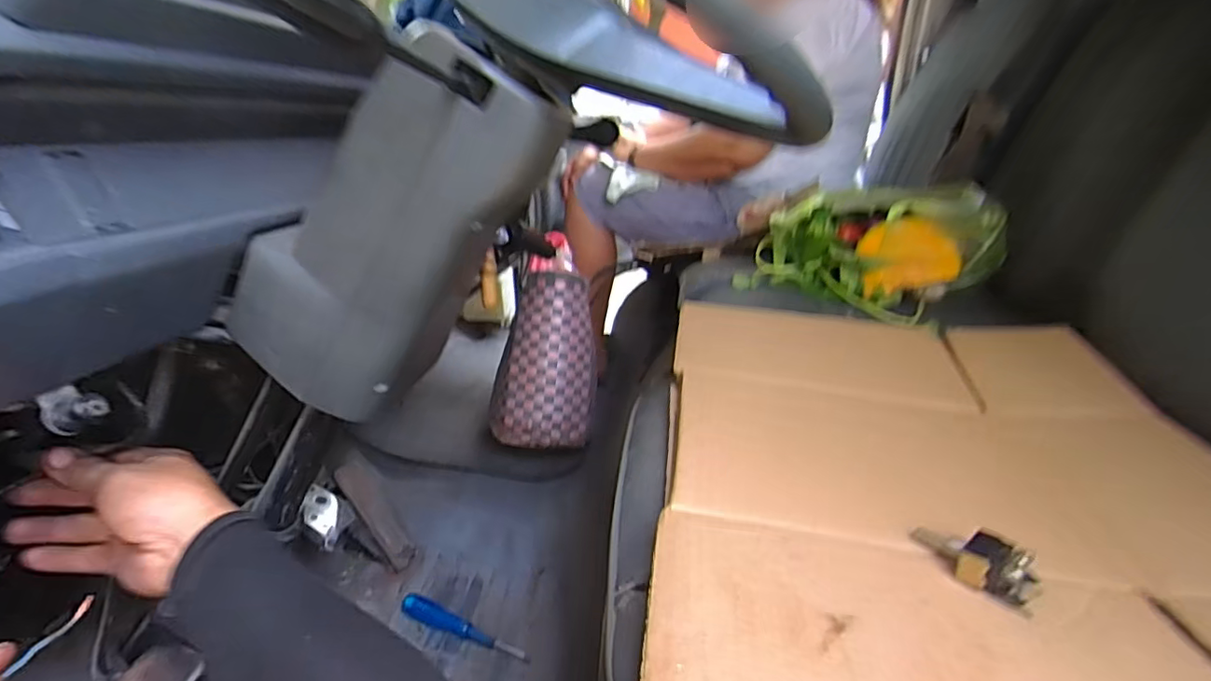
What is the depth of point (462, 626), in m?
0.710
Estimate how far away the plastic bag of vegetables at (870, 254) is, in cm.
70.9
